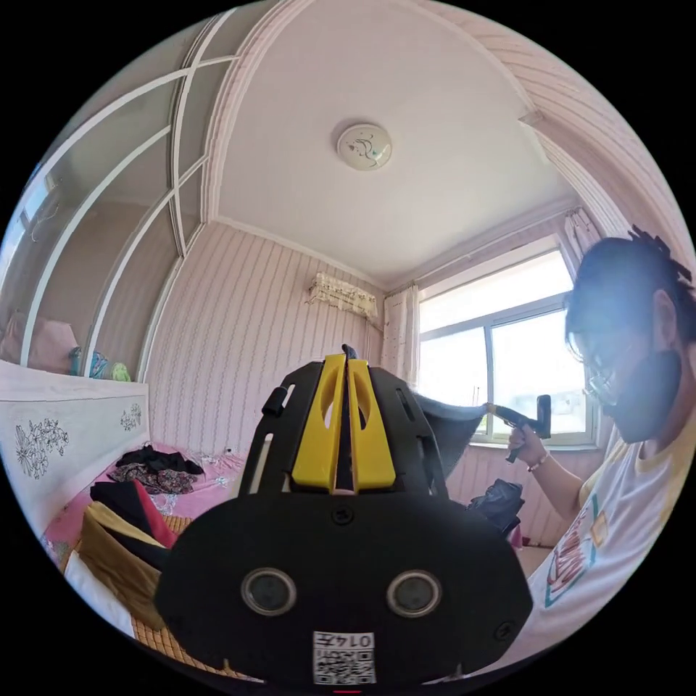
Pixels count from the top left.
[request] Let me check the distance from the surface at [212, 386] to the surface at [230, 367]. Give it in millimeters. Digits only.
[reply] 261
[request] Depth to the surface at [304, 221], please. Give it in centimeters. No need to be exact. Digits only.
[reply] 186
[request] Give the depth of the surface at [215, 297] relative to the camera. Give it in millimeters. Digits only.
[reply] 1721
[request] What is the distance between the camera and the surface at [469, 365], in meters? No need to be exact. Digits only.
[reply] 1.93
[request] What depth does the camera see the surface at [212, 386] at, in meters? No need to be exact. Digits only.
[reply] 1.62
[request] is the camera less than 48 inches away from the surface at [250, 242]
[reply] no
